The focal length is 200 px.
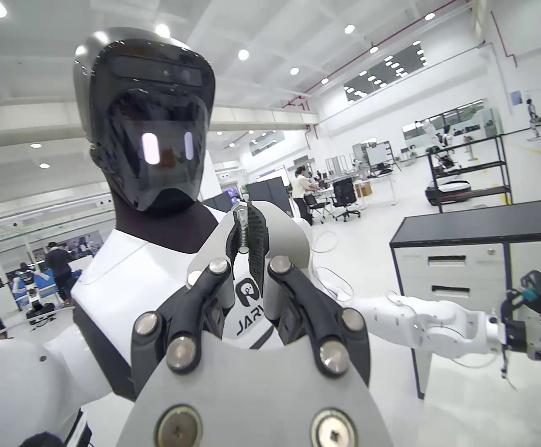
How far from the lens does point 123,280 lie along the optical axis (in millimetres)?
236

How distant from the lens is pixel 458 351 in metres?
0.337

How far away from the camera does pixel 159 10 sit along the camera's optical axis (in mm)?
2772

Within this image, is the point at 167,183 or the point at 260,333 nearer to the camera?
the point at 260,333

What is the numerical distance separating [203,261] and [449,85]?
7410mm

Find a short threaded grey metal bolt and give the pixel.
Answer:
(241, 233)

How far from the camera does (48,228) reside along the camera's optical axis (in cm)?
489.4

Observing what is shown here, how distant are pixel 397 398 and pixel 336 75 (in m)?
7.567

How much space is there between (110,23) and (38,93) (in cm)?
186.1

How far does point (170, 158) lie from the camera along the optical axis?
0.266 meters

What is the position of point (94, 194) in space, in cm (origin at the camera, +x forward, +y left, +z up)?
(534.3, 430.6, 56.7)

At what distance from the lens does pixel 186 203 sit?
1.053ft

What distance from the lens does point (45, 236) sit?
15.880ft

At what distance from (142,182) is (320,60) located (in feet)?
21.602

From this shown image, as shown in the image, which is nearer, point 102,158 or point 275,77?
point 102,158

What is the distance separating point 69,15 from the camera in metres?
2.320

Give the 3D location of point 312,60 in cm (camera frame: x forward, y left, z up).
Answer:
(500.1, -143.6, 401.4)

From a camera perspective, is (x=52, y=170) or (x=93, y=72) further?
(x=52, y=170)
